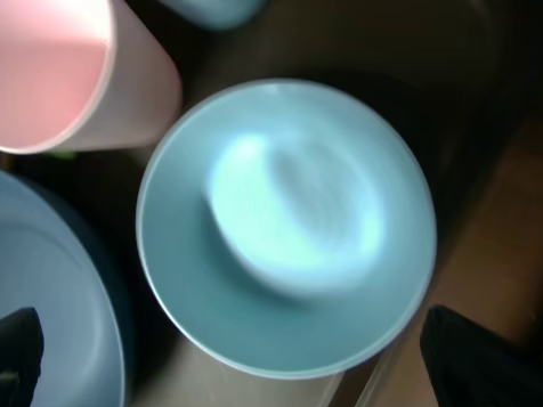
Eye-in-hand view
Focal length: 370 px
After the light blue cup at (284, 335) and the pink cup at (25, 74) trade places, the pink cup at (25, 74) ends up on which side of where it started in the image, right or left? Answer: Right.
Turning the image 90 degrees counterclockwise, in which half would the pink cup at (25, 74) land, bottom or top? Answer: Bottom.
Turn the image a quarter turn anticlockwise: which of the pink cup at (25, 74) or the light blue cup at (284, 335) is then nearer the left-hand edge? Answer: The pink cup.
